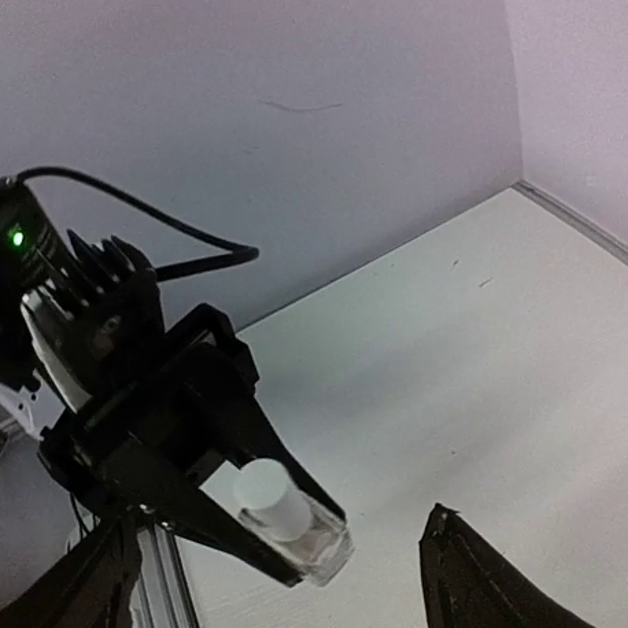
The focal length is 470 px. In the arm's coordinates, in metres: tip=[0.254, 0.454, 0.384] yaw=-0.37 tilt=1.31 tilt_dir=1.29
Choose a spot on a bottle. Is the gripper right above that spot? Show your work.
Bottle: at (291, 513)
Spot straight below the gripper: below the picture
Error right in the picture: about -0.010 m
Error up in the picture: about 0.020 m
Picture right, in the arm's axes = (cos(yaw), sin(yaw)) = (cos(-0.37), sin(-0.37)) = (0.932, -0.362)
Picture up, in the arm's axes = (-sin(yaw), cos(yaw)) = (0.362, 0.932)
Move = error right * picture right + error up * picture up = -0.010 * (0.932, -0.362) + 0.020 * (0.362, 0.932) = (-0.002, 0.022) m
Goal = tip + move = (0.254, 0.454) + (-0.002, 0.022) = (0.252, 0.476) m
Length of the move = sqrt((-0.002)^2 + 0.022^2) = 0.022 m
Lined up (within 0.02 m)? 0.022 >= 0.02, so no
